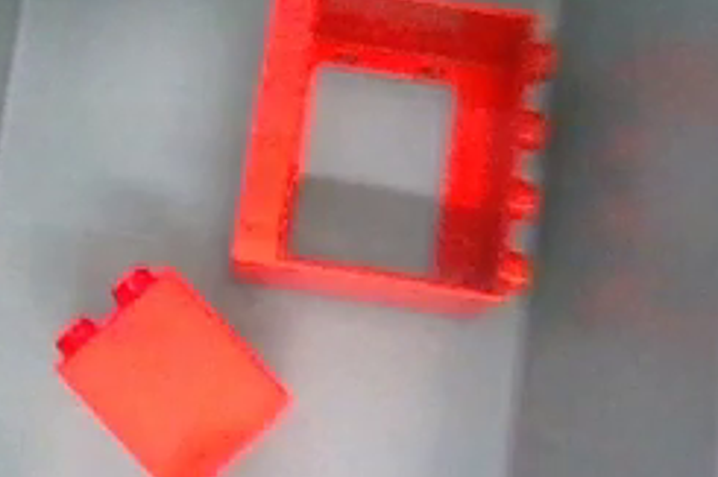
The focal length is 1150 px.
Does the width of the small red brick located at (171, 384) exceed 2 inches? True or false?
False
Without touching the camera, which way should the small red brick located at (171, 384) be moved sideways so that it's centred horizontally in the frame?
right
